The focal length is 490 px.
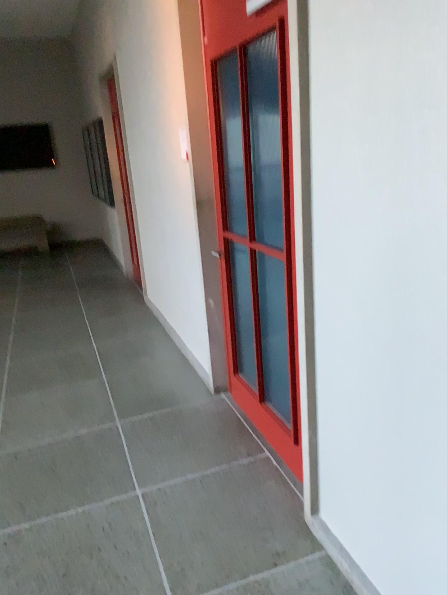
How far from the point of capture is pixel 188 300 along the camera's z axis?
3.40 m

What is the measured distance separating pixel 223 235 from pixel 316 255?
1170mm

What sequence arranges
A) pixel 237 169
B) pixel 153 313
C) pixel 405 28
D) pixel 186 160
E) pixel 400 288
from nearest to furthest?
1. pixel 405 28
2. pixel 400 288
3. pixel 237 169
4. pixel 186 160
5. pixel 153 313

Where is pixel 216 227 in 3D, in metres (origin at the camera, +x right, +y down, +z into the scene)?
(-0.03, -0.36, 2.83)

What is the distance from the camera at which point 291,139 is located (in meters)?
1.67

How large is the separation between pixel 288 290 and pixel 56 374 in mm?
2366

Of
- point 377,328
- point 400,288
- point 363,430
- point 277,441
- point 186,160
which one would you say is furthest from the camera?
point 186,160

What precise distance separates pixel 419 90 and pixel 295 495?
1.72 meters

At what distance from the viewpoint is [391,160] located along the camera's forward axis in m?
1.27

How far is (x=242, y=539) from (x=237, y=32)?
85.1 inches

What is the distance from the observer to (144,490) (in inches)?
92.4

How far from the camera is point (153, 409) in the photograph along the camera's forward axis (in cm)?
305

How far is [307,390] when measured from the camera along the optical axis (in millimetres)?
1921

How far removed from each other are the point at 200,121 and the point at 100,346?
213cm

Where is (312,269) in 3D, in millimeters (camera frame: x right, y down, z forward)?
(317, -76, 1745)

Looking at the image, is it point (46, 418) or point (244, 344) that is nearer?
point (244, 344)

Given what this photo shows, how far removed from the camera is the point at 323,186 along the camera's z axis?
1.59 metres

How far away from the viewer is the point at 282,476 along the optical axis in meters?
2.32

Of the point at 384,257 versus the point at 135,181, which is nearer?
the point at 384,257

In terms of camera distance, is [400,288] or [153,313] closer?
[400,288]

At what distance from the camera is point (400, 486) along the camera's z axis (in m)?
1.47

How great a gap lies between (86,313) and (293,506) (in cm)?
327

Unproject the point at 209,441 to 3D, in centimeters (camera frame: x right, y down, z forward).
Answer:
(-7, 82, 268)
